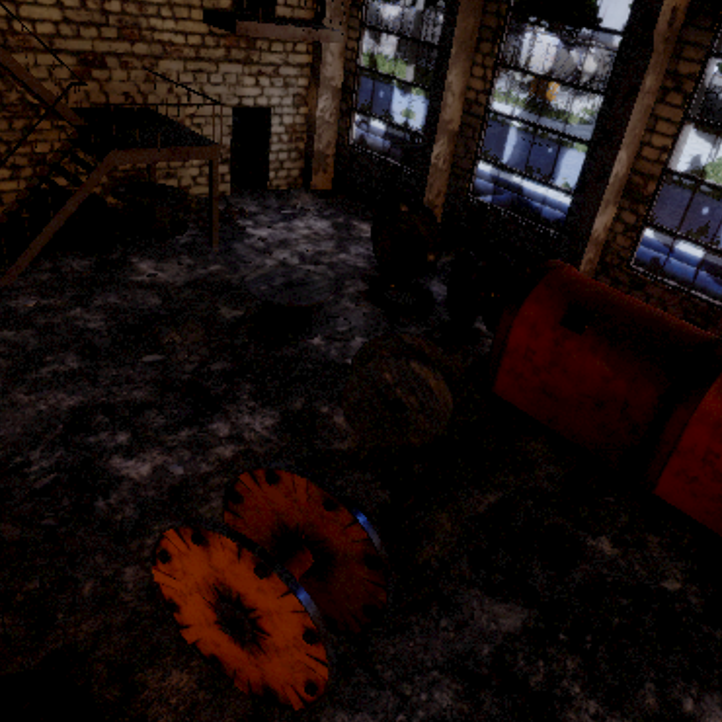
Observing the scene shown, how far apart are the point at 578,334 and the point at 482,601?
426cm

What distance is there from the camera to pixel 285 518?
19.5ft

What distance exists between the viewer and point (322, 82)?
1717 cm

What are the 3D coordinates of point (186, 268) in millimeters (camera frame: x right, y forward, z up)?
(-3502, 13214, 1862)

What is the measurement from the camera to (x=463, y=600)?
22.6 feet

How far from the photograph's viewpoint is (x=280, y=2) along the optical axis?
51.8 feet

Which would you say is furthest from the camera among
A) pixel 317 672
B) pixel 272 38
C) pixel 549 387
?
pixel 272 38

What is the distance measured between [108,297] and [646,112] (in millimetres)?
10534

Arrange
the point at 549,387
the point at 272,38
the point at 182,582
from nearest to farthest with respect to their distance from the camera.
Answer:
the point at 182,582
the point at 549,387
the point at 272,38

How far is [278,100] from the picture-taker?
17.0 m

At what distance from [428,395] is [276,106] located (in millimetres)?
11505

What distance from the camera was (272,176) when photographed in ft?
59.1

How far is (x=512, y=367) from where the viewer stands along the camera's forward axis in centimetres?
1001

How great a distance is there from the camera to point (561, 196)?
23.9m

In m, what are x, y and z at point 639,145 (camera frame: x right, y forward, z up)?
(5.51, 11.99, 4.23)

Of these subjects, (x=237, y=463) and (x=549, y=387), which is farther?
(x=549, y=387)

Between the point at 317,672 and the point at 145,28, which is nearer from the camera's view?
the point at 317,672

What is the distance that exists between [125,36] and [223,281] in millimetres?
5775

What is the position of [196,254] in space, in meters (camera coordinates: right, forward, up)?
(-3.46, 13.83, 2.24)

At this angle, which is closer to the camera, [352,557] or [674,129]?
[352,557]

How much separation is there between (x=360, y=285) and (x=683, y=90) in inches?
285

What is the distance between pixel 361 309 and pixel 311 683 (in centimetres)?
843

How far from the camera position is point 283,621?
4.97m
